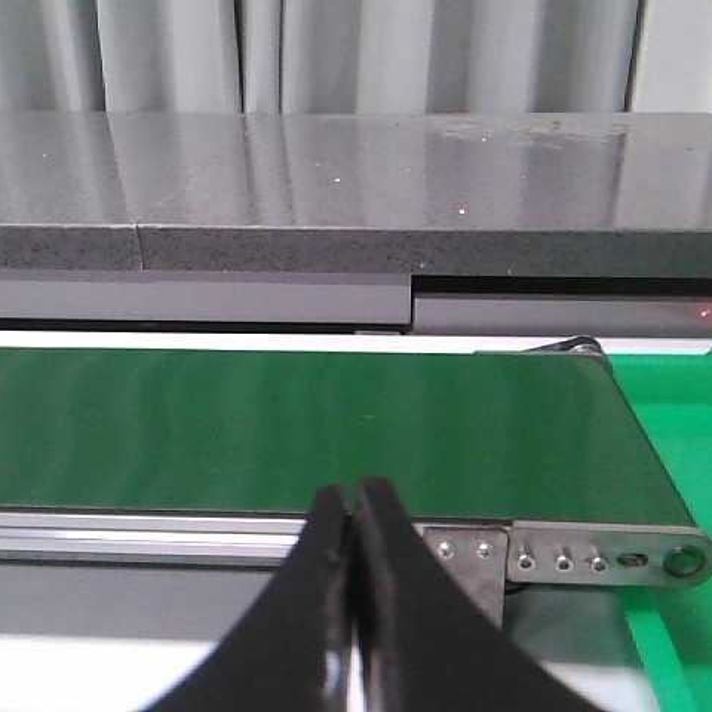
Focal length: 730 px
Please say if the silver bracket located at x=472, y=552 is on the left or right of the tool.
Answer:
right
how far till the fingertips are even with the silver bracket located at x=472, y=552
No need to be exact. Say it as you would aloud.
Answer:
fifteen centimetres
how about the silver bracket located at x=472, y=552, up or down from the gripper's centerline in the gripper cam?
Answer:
down
